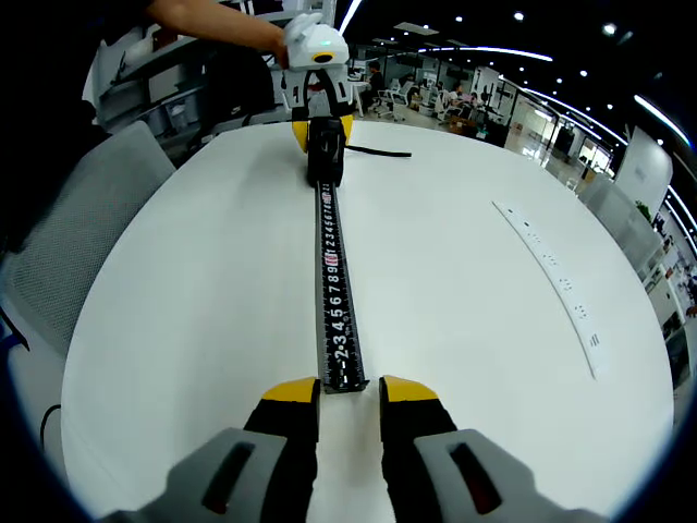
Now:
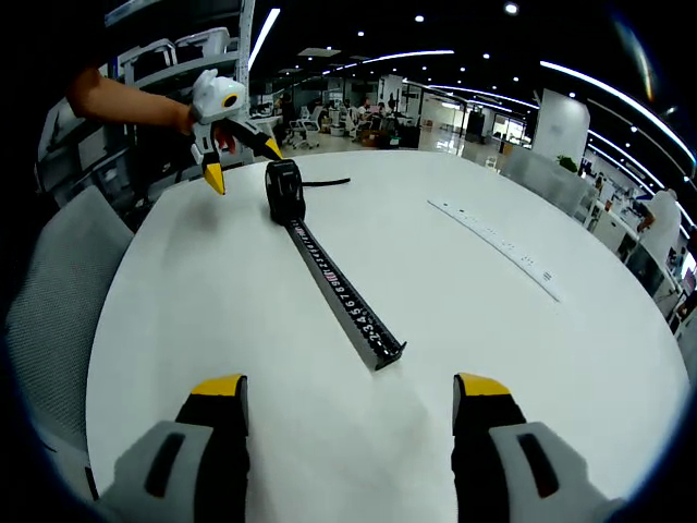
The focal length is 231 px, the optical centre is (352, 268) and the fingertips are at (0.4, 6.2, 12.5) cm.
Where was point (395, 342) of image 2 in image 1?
[361, 370]
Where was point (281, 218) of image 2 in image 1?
[313, 179]
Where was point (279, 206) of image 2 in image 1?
[313, 165]
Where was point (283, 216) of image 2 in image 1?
[316, 177]
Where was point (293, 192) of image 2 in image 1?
[329, 152]
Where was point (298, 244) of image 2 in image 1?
[317, 212]
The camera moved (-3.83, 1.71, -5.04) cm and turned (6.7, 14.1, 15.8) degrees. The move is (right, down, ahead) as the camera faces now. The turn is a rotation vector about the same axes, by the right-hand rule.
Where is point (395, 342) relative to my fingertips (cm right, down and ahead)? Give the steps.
In image 1: (361, 370)
Lens distortion: small
Corrected for the turn = (361, 370) rotated by (-6.7, -14.1, -15.8) degrees = (337, 406)
Disparity in y = 406 - 342 = 64 px
Pixels from centre = 406 - 268 = 138 px
Depth = (focal length * move down - pixels from centre * move ahead) / disparity = (231 * 1.71 - 138 * (-5.04)) / 64 = (395.01 - (-695.52)) / 64 = 1090.53 / 64 = 17.0 cm
Right of the camera ~ 3.3 cm
Down from the camera ~ 5.7 cm
Offset = (right, down, depth) - fingertips = (3.3, 5.7, 17.0) - (0.4, 6.2, 12.5) = (2.9, -0.5, 4.5) cm
If I closed now, would that point be between the fingertips? no
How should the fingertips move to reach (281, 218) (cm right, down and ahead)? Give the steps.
In image 1: (313, 179)
Lens distortion: small
Corrected for the turn = (313, 179) rotated by (-6.7, -14.1, -15.8) degrees = (233, 225)
Disparity in x = 233 - 281 = -48 px
Pixels from centre = 233 - 352 = -119 px
Depth = (focal length * move right - pixels from centre * move ahead) / disparity = (231 * (-3.83) - (-119) * (-5.04)) / (-48) = (-884.73 - 599.76) / (-48) = -1484.49 / (-48) = 30.9 cm
Right of the camera ~ -10.0 cm
Down from the camera ~ -7.1 cm
Offset = (right, down, depth) - fingertips = (-10.0, -7.1, 30.9) - (0.4, 6.2, 12.5) = (-10.4, -13.3, 18.4) cm
If I closed now, would that point be between the fingertips? no
